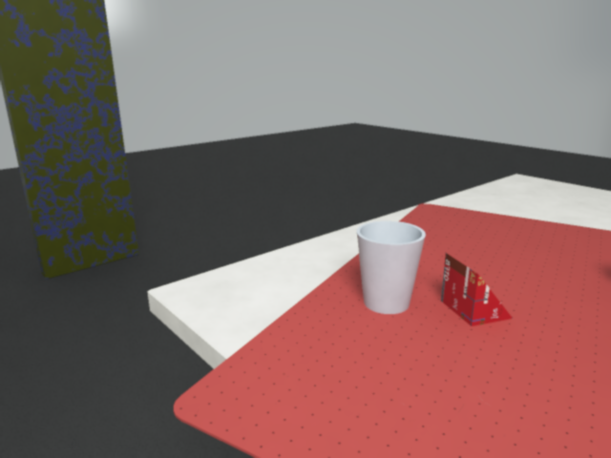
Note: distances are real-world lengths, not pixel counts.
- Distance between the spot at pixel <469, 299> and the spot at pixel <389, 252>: 8.8cm
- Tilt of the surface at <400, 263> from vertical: 7°
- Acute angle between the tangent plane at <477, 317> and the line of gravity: 0°
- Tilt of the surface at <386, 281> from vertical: 7°
